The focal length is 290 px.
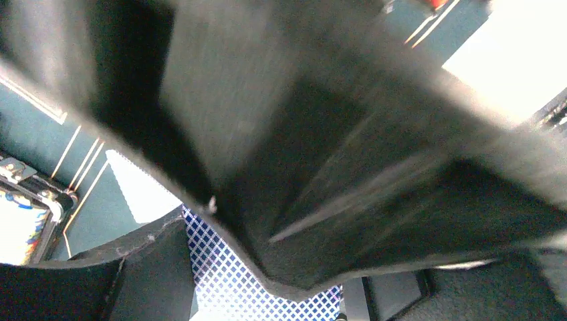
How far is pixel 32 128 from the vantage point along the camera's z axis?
0.964 feet

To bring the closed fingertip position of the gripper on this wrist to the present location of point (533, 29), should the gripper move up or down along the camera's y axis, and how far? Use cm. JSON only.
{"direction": "up", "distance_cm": 13.0}

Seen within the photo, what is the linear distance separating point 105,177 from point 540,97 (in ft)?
1.424

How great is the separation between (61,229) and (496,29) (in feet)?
1.559

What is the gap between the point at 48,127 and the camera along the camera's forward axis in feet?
0.959

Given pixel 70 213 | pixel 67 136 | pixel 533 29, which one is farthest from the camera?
pixel 70 213

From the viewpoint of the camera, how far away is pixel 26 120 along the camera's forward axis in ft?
0.954

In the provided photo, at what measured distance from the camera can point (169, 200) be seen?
1.033ft

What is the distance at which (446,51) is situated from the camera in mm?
248

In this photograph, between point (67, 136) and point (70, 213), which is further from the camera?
point (70, 213)

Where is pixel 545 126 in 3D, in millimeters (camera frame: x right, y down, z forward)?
(242, -35, 268)

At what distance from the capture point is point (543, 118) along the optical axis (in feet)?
0.870

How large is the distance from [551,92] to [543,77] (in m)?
0.017

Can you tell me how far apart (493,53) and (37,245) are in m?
0.486

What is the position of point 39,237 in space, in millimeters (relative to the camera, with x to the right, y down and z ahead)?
(-262, 78, 303)

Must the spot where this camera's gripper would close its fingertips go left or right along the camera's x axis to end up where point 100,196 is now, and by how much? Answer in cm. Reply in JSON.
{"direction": "left", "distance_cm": 19.9}

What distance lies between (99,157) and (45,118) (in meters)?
0.062

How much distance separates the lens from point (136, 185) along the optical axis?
0.311 m

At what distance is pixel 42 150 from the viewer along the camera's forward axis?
30.2cm

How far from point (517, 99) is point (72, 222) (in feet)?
1.578

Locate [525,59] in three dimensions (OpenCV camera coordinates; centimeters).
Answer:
(20.6, -9.0, 24.7)

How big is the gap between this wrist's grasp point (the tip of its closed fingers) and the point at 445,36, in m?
0.212

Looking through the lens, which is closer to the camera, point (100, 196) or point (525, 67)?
point (525, 67)

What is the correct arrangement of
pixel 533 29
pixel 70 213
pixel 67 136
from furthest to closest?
pixel 70 213 > pixel 67 136 > pixel 533 29

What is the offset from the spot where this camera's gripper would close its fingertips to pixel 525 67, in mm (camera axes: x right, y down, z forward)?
(215, -102, 101)

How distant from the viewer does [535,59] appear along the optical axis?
247 mm

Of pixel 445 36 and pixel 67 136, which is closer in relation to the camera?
pixel 445 36
